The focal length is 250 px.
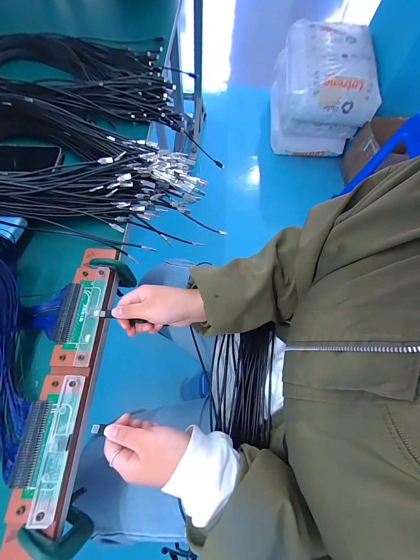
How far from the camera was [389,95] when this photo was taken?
1.29 m

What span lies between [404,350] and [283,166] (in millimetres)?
1672

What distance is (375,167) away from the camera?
47.59 inches

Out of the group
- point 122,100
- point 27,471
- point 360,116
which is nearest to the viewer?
point 27,471

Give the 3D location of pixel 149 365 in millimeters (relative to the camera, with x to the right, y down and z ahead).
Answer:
(-241, 340, 998)

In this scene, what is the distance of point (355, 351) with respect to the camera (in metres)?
0.21

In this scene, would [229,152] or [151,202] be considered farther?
[229,152]

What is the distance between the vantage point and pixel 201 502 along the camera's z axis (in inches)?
10.16

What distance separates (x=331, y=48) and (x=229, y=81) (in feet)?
3.63

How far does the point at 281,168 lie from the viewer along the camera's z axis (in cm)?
162.5

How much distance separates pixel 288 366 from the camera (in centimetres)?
27.0

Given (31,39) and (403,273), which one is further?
(31,39)

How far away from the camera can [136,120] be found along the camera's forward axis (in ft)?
1.77

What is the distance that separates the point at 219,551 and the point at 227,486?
49mm

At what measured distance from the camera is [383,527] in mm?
165

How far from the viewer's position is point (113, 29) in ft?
2.96

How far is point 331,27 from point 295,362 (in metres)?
1.94

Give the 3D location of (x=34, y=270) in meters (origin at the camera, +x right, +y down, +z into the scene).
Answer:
(-0.271, -0.015, 0.387)

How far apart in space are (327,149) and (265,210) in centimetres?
50.8

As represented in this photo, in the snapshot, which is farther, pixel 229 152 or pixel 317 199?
pixel 229 152

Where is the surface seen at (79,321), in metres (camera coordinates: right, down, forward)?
(-0.177, 0.057, 0.341)

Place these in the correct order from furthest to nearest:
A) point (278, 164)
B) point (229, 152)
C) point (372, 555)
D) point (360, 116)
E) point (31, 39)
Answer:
point (229, 152), point (278, 164), point (360, 116), point (31, 39), point (372, 555)

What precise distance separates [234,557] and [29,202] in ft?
1.66
